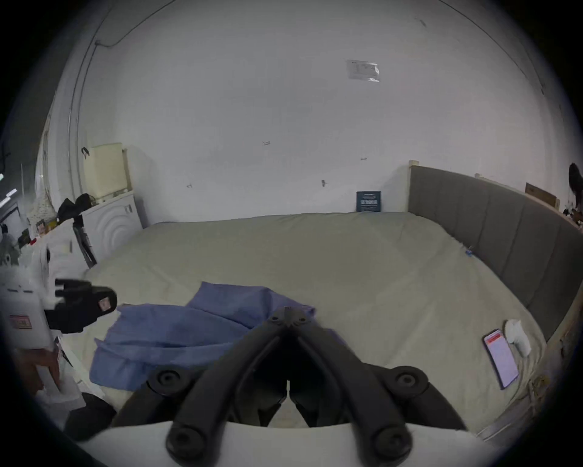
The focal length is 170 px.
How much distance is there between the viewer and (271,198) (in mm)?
1123

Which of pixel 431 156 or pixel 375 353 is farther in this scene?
pixel 431 156

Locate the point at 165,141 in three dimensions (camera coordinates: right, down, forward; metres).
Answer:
(-0.975, -0.716, 0.981)

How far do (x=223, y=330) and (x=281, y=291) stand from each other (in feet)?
0.624

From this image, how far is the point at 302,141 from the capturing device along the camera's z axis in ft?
3.153

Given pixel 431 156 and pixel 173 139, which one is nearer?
pixel 431 156

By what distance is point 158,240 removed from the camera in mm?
839

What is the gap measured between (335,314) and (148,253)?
0.906 meters

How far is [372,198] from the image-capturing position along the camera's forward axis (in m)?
1.062

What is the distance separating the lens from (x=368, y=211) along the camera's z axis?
1.064 metres

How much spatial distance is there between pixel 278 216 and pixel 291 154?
15.68 inches

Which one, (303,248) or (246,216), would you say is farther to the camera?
(246,216)

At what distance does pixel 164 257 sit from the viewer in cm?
64.9

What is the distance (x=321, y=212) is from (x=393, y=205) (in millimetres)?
524

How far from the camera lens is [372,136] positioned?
0.896 meters

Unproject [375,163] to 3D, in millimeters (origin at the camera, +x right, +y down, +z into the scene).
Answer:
(536, -450, 969)

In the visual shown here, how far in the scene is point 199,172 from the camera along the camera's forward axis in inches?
42.43
